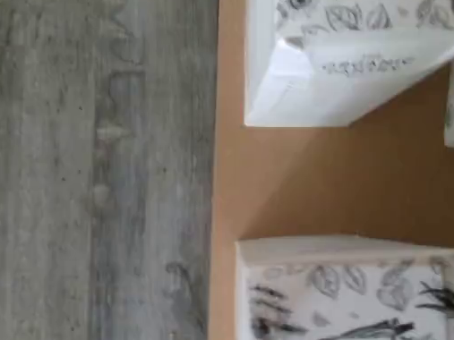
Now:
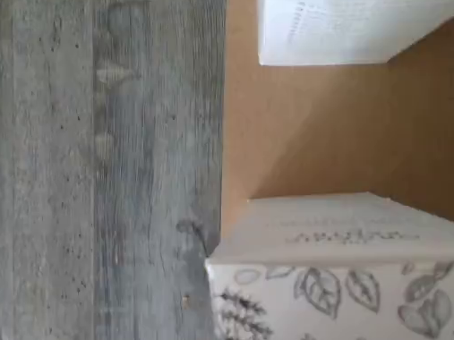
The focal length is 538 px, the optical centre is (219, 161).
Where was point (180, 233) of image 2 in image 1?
[168, 275]
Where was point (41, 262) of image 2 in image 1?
[39, 303]
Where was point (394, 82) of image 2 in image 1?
[354, 143]
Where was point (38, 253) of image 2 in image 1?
[36, 295]
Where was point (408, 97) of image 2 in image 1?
[365, 155]
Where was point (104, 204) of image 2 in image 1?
[99, 248]
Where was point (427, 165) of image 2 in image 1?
[382, 212]
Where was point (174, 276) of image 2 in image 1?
[162, 314]
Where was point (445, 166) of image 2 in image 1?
[397, 213]
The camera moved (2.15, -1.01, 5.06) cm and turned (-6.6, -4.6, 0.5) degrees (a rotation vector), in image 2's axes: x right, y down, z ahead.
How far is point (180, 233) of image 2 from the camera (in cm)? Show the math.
Match in image 1: (168, 275)
Lens distortion: small
Without the rotation = (168, 275) rotated by (6.6, 4.6, -0.5) degrees = (213, 211)
Shift in x = 213 - 180 = 33 px
Pixels from centre = 213 - 219 = -6 px
Depth = (focal length * move right - pixels from centre * move ahead) / shift = (538 * 2.15 - (-6) * 5.06) / 33 = (1156.7 - (-30.36)) / 33 = 1187.06 / 33 = 36.0 cm
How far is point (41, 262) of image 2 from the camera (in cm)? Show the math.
Match in image 1: (39, 303)
Lens distortion: small
Without the rotation = (39, 303) rotated by (6.6, 4.6, -0.5) degrees = (90, 237)
Shift in x = 90 - 41 = 49 px
Pixels from centre = 90 - 219 = -129 px
Depth = (focal length * move right - pixels from centre * move ahead) / shift = (538 * 2.15 - (-129) * 5.06) / 49 = (1156.7 - (-652.74)) / 49 = 1809.44 / 49 = 36.9 cm
